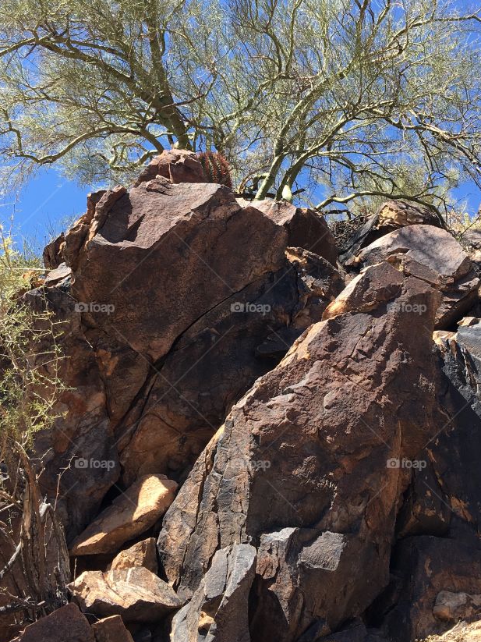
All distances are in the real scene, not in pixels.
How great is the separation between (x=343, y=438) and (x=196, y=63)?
26.6ft

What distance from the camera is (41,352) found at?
6530 millimetres

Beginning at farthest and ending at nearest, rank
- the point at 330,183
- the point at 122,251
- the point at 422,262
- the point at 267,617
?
the point at 330,183 → the point at 422,262 → the point at 122,251 → the point at 267,617

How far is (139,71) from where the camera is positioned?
1166 cm

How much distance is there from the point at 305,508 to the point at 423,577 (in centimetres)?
98

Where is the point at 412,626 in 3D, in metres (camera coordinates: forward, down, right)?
(5.80, 2.10, 1.19)

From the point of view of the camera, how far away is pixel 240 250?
7.62 meters

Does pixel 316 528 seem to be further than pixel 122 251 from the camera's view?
No

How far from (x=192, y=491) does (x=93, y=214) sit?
2703mm

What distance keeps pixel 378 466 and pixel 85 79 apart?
778cm

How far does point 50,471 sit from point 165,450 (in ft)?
3.27

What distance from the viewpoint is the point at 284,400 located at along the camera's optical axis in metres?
6.32

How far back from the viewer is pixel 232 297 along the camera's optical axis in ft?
24.8

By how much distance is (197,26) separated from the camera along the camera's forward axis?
12583mm

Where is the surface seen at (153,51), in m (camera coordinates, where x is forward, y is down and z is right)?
(11.83, -3.99, -1.30)

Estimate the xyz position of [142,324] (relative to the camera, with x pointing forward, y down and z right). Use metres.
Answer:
(7.33, 0.03, -0.88)

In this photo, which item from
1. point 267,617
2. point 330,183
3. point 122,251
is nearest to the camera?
point 267,617

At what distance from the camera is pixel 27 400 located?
5942mm

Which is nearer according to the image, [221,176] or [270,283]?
[270,283]

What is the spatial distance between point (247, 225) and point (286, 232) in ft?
1.72

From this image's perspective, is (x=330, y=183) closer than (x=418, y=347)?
No

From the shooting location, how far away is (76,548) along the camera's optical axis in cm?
664

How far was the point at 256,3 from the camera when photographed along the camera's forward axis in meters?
12.2
